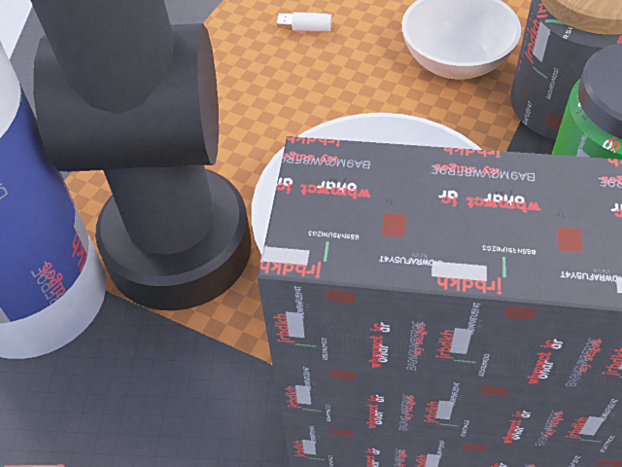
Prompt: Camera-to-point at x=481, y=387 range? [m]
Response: Approximately 0.267 m.

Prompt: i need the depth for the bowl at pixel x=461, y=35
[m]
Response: Approximately 0.595 m.

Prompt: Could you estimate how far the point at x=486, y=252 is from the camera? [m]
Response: Approximately 0.231 m.

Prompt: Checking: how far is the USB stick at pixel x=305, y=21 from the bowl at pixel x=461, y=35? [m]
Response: Approximately 0.120 m.

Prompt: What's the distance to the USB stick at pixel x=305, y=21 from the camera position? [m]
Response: Approximately 0.604 m.

